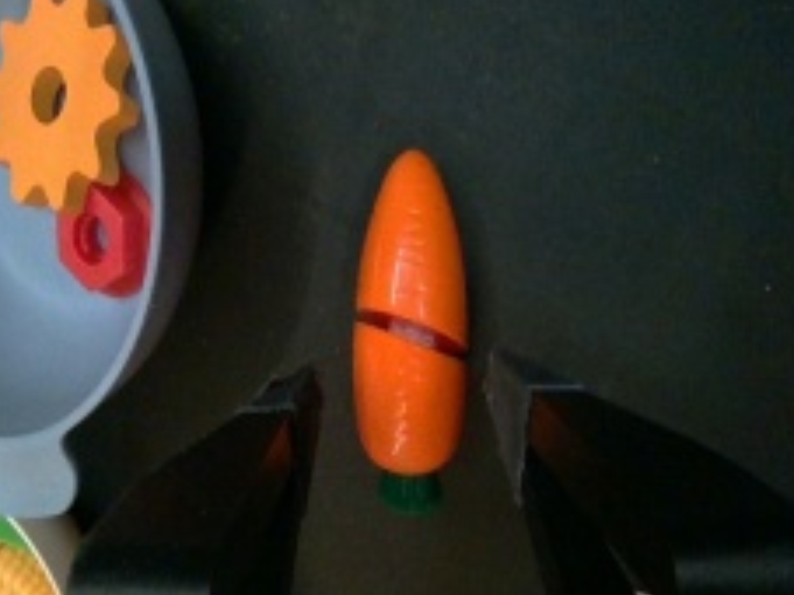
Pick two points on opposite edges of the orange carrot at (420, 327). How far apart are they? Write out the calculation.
Real span: about 3.3 cm
Edge pixels: (355, 327), (466, 327)
Span in the image = 466 - 355 = 111 px
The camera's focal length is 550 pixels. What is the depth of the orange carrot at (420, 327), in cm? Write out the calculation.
Depth = focal length * real span / span in the image = 550 * 3.3 / 111 = 16.4 cm
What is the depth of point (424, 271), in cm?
15.5
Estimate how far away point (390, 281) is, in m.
0.156
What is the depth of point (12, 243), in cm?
19.5
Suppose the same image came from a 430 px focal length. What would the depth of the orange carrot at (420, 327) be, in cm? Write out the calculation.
Depth = focal length * real span / span in the image = 430 * 3.3 / 111 = 12.8 cm
